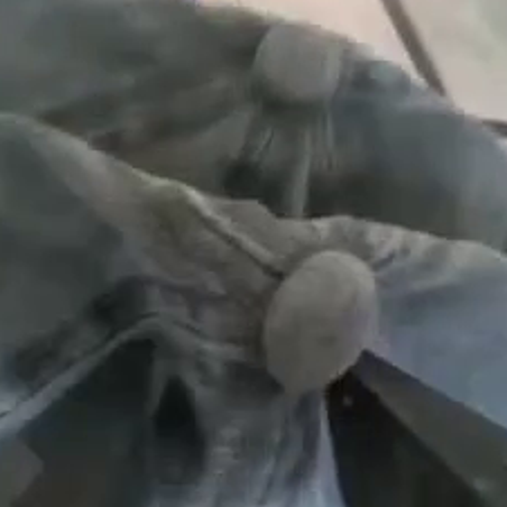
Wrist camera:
**In the camera view, which way is the grey-green cap at 115,247 from the top button at 317,319: left or right?**
Left

**Is the 3 cm finger gap too small to fit the top button at 317,319? (yes/no)**
No

